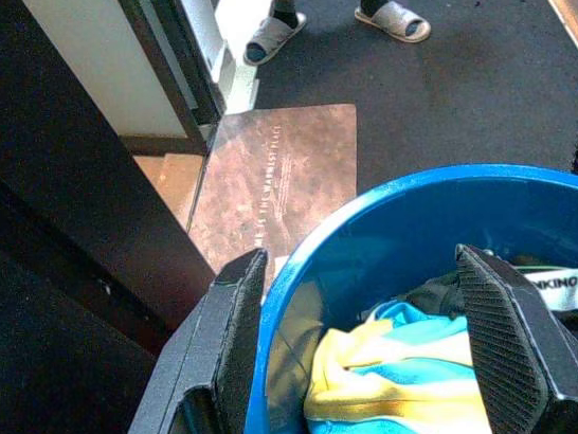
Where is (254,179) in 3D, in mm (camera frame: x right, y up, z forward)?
(-79, 87, 1012)

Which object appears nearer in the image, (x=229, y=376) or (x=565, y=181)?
(x=229, y=376)

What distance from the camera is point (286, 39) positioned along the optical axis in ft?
4.21

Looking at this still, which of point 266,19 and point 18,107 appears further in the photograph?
point 266,19

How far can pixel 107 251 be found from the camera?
0.29 meters

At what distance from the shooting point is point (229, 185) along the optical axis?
1.02 m

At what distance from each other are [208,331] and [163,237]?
302mm

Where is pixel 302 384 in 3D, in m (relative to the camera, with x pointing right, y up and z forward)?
(0.010, -0.120, 0.311)

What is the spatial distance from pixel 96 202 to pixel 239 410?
0.760 ft

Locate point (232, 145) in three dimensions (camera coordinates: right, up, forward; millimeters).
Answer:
(-141, 178, 1087)

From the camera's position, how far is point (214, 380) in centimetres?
7.1

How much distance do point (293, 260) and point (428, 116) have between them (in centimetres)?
85.9

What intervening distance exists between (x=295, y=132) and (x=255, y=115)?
134mm

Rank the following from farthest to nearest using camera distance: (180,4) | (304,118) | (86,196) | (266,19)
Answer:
(266,19), (304,118), (180,4), (86,196)

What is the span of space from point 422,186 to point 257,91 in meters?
0.97

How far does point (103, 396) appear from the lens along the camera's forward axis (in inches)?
10.58

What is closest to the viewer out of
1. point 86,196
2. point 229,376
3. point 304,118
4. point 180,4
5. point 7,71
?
point 229,376

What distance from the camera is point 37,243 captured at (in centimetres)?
23.2

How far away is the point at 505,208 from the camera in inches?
12.15

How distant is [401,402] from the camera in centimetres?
26.2

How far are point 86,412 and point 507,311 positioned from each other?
25.1 centimetres

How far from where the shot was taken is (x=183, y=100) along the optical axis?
99.1cm
